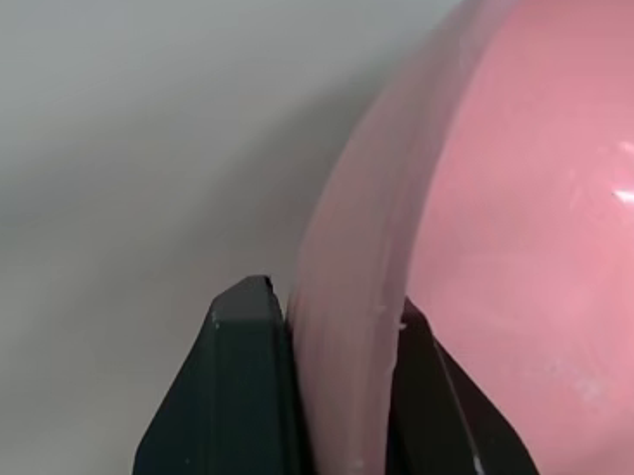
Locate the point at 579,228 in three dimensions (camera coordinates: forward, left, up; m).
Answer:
(0.146, -0.053, 0.002)

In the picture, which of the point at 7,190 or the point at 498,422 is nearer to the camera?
the point at 498,422

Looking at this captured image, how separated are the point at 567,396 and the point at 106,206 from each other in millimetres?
103

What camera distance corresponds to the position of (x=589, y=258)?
14.7cm

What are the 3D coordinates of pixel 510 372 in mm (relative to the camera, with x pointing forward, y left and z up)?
(140, -37, -26)

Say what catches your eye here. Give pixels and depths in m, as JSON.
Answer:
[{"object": "pink bowl", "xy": [584, 277], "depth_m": 0.147}]

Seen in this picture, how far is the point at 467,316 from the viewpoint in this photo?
139mm

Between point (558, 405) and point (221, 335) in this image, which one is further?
point (558, 405)

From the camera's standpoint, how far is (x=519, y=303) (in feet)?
0.465

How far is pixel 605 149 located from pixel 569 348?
41mm

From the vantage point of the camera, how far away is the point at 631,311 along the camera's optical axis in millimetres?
151

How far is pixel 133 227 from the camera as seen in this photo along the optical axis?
14.2 cm

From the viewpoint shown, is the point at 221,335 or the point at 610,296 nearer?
the point at 221,335

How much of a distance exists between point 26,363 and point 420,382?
0.081 m

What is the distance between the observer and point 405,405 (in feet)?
0.218

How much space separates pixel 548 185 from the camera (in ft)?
0.466

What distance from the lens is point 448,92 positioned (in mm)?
62
